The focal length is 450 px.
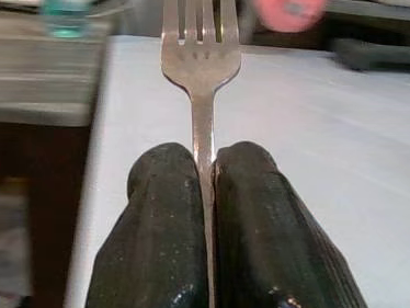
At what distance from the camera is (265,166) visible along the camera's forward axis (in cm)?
8.5

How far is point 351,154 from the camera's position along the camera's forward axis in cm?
39.0

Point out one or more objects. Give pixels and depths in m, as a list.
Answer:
- polished metal fork [199,59]: 0.129 m

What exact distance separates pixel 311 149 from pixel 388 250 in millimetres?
131

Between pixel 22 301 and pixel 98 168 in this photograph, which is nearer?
pixel 98 168

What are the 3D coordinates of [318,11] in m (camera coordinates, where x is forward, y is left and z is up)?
(0.678, -0.169, 0.214)

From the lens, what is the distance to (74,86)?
1.474 feet

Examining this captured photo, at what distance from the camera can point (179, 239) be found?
0.064 m

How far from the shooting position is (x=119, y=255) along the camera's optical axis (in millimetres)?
64

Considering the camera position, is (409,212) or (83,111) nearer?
(409,212)

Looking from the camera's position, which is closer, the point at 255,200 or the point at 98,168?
the point at 255,200

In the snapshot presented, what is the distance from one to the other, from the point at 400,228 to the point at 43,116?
0.980ft

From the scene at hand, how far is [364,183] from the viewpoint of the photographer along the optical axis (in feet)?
1.135

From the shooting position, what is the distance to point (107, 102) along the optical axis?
422 mm

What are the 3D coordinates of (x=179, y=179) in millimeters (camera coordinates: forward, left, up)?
(79, 5, -4)

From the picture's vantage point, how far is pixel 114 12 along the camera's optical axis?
801 millimetres

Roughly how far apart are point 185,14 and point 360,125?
0.357 m

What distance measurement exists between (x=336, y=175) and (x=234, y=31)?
0.790 feet
